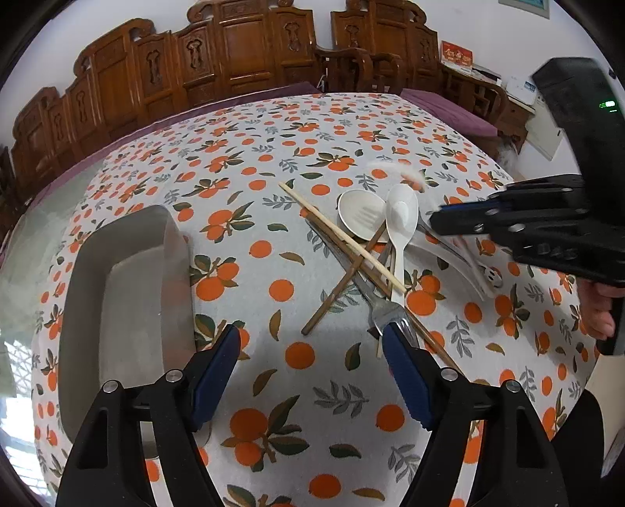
1. Next: point (x=480, y=321) or point (x=188, y=150), which is closer to the camera?
point (x=480, y=321)
2. Estimate the distance from the camera to point (x=230, y=98). [inches] Leave out the unit.
34.5
3. Give me the range from the camera to point (x=325, y=246). [inches] Leave out the unit.
8.8
4. Which sits further from the lens, point (x=438, y=205) or point (x=321, y=412)?
point (x=438, y=205)
5. Would point (x=368, y=426) be more than 13 inches from the camera in this shot? True or false?
False.
6. How much distance lies between point (x=188, y=150) and point (x=480, y=321), point to point? [inches] Leave out the unit.
19.4
